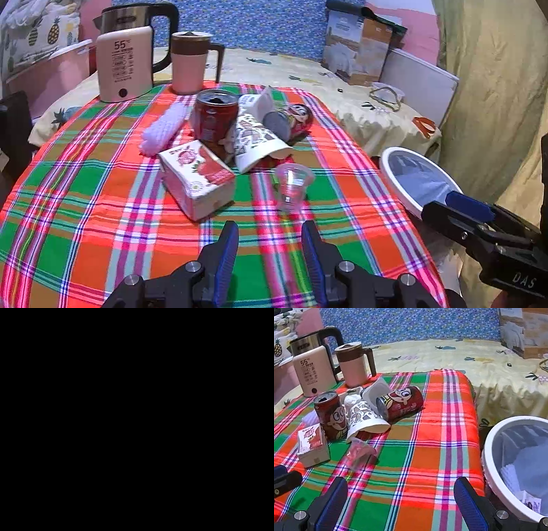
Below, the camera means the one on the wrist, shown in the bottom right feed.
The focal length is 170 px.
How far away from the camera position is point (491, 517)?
0.069 m

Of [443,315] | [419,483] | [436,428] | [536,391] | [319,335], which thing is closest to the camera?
[419,483]

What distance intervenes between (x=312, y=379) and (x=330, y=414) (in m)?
0.318

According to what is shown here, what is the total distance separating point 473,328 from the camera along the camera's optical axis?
52.44 inches

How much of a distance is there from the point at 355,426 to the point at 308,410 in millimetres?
239

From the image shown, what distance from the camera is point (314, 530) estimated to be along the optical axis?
57mm

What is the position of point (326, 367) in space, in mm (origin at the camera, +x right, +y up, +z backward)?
(-283, 184, -527)

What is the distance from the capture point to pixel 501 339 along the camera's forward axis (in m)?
1.310

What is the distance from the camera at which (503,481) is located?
316 millimetres

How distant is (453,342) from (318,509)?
59.98 inches

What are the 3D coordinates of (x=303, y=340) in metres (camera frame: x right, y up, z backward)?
(-0.338, 0.267, -0.442)

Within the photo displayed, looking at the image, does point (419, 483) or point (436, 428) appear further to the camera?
point (436, 428)

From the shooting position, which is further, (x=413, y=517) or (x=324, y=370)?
(x=324, y=370)

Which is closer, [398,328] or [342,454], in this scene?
[342,454]

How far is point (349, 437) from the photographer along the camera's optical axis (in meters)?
0.293

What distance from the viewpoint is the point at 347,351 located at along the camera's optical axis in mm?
462

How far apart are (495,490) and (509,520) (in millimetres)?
147

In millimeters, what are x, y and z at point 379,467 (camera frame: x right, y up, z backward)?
(-45, -70, -243)

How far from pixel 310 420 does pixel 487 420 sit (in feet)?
2.135

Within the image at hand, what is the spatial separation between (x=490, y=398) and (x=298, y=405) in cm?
69.8

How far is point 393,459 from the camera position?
0.254 meters

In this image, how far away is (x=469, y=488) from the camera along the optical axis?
9.6 cm

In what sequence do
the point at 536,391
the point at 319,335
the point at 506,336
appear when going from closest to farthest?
the point at 319,335
the point at 536,391
the point at 506,336
